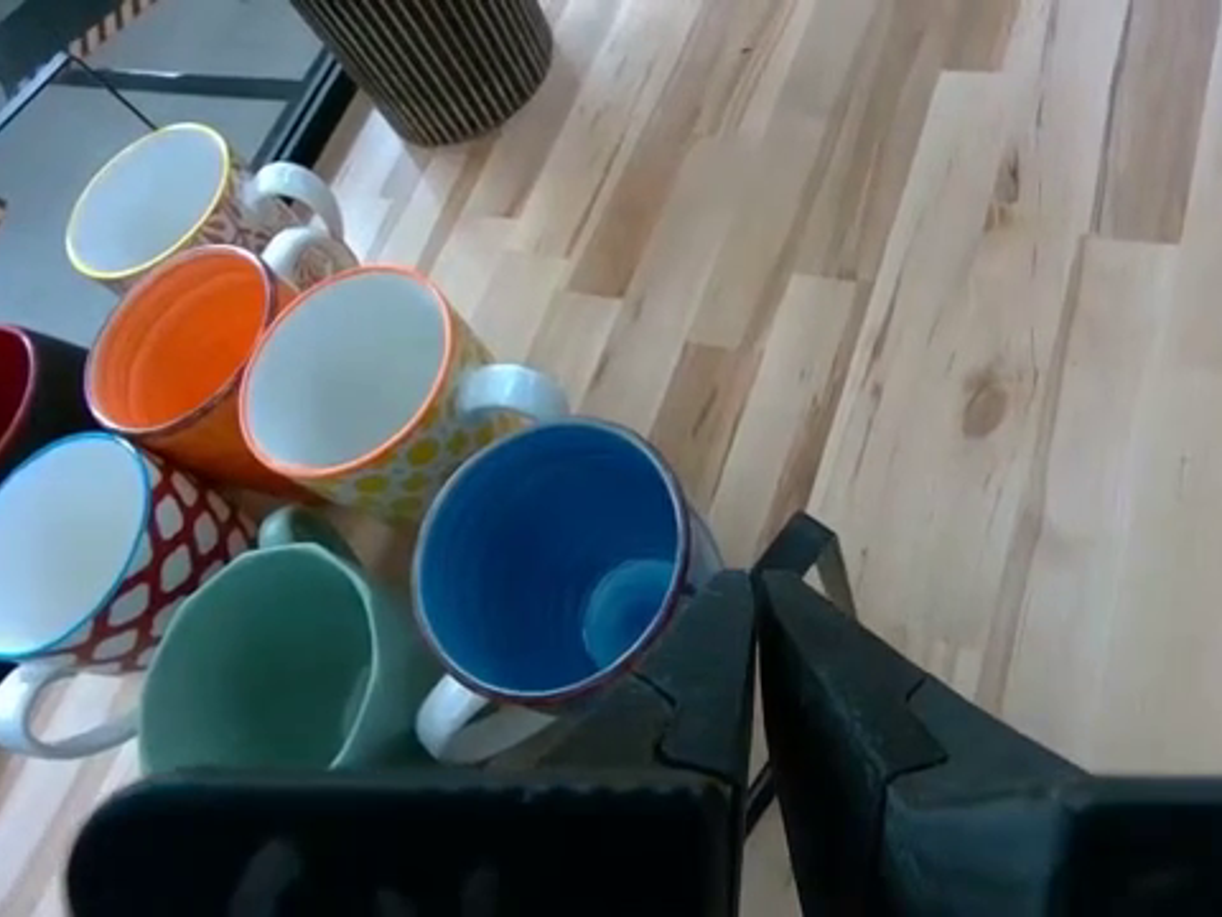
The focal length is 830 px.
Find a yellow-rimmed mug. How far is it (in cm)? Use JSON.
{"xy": [380, 393], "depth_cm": 29.2}
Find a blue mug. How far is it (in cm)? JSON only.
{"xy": [566, 546], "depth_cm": 30.4}
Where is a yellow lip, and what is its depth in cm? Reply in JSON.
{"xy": [187, 126], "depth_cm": 37.1}
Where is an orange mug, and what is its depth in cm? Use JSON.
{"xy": [169, 352], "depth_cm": 34.1}
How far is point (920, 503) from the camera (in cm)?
36.5
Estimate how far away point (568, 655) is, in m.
0.31
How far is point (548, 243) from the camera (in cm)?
48.8
